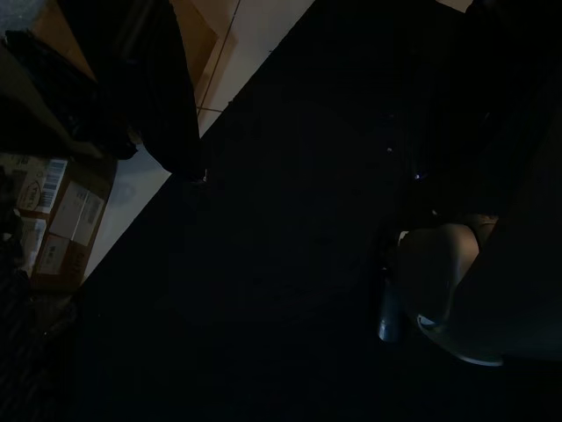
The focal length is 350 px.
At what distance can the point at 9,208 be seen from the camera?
55.6 cm

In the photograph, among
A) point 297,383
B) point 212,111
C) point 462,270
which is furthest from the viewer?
point 212,111

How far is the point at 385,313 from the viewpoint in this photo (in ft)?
1.86

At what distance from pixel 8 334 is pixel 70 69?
0.41 metres

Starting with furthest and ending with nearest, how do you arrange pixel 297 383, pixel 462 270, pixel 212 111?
pixel 212 111 > pixel 297 383 > pixel 462 270

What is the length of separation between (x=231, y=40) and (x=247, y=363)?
69.3cm

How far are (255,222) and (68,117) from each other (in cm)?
34.8

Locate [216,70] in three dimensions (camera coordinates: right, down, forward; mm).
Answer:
(-146, -327, 775)

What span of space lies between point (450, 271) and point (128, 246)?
1.957 ft

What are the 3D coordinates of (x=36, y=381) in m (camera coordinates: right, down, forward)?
(-0.399, 0.267, 0.559)

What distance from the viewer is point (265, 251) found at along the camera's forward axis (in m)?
0.63

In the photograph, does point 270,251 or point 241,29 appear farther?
point 241,29

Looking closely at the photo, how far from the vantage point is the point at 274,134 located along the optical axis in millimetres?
701

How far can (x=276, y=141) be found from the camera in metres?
0.70

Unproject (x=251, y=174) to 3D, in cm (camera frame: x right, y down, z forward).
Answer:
(-5.9, -8.3, 68.0)

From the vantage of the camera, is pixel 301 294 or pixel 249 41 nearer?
pixel 301 294

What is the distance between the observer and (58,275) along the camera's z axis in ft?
1.98

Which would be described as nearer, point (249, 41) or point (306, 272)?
point (306, 272)

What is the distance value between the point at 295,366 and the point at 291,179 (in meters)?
0.33

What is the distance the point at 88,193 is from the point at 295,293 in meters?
0.43

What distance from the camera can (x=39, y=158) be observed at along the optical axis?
60.4 cm

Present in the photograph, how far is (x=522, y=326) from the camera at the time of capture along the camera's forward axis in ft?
0.61

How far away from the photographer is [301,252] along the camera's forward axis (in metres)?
0.62
